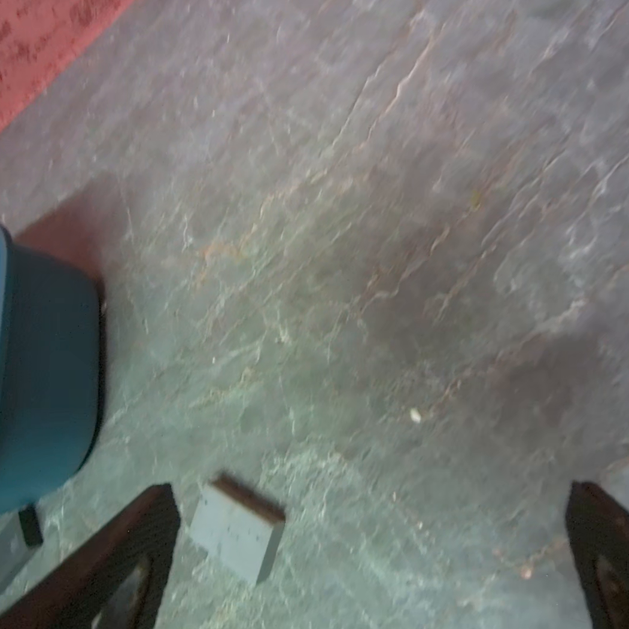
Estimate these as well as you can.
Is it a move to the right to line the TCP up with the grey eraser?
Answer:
No.
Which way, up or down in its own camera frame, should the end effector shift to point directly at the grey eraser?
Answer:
Nudge it down.
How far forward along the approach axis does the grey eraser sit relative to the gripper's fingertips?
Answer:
Approx. 56 millimeters.
